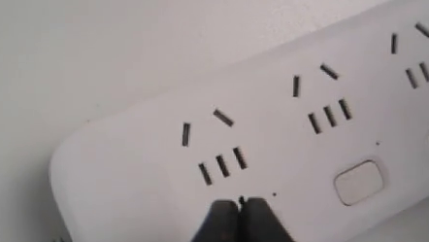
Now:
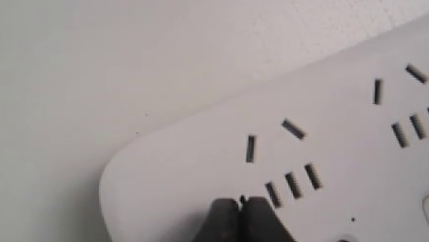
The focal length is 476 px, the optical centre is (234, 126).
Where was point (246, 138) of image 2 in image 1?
[181, 125]
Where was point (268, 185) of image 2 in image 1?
[201, 165]
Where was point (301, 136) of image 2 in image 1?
[230, 123]
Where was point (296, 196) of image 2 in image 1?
[225, 175]
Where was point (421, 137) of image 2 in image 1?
[333, 125]
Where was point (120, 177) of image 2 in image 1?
[69, 158]
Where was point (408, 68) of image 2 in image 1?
[322, 66]
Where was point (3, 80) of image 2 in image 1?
out of view
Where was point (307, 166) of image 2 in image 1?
[235, 149]
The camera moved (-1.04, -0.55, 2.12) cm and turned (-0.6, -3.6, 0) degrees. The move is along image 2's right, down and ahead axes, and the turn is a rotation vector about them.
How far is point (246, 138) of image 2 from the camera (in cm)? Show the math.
Match in image 1: (181, 125)
Lens distortion: small
Corrected for the turn = (181, 125) rotated by (0.6, 3.6, 0) degrees = (211, 120)
Shift in x = 211 − 246 = -35 px
Pixels from centre = 211 − 234 = -23 px
Depth = (focal length × move right − pixels from centre × move ahead) ÷ shift = (476 × (-1.04) − (-23) × 2.12) ÷ (-35) = (-495.04 − (-48.76)) ÷ (-35) = -446.28 ÷ (-35) = 12.8 cm
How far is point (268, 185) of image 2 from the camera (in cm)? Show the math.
Match in image 1: (201, 165)
Lens distortion: small
Corrected for the turn = (201, 165) rotated by (0.6, 3.6, 0) degrees = (231, 160)
Shift in x = 231 − 268 = -37 px
Pixels from centre = 231 − 234 = -3 px
Depth = (focal length × move right − pixels from centre × move ahead) ÷ shift = (476 × (-1.04) − (-3) × 2.12) ÷ (-37) = (-495.04 − (-6.36)) ÷ (-37) = -488.68 ÷ (-37) = 13.2 cm
